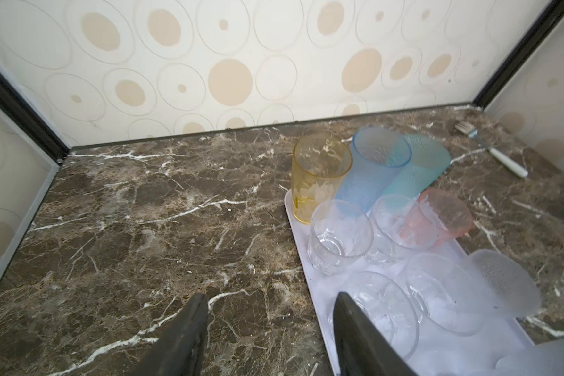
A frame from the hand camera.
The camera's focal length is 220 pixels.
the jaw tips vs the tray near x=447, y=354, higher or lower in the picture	higher
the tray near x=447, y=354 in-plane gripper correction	right 23.9cm / down 22.9cm
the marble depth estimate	40.0cm
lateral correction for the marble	left
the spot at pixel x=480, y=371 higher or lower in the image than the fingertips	lower
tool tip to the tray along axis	9.6cm
